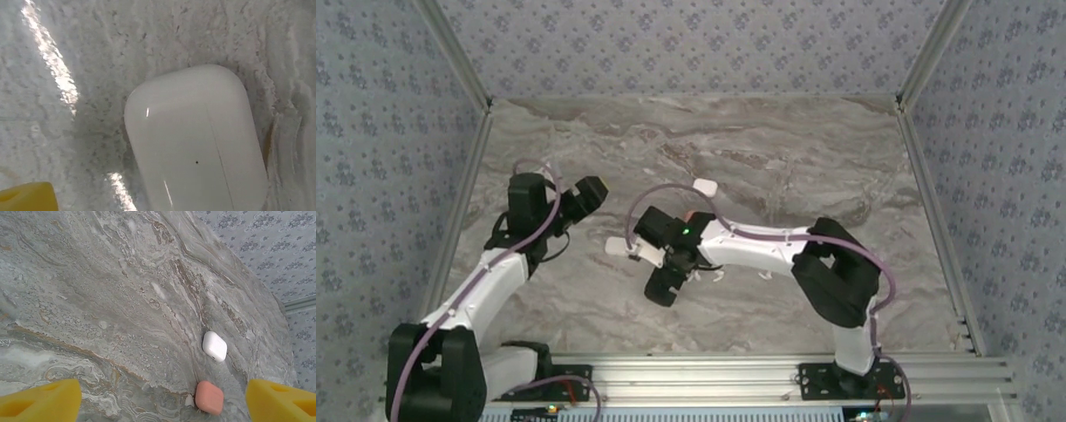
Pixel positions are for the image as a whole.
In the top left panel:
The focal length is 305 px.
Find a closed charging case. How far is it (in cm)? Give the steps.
Pixel: (195, 148)
Edges: (138, 166), (256, 133)
Apparent size = √((256 − 138)² + (166 − 133)²) = 123 px
True size ≈ 4.3 cm
Distance from the camera = focal length × true size ÷ apparent size = 305 × 4.3 ÷ 123 = 10.7 cm
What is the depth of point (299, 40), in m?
0.116
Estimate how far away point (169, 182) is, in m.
0.108
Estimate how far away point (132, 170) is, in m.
0.123
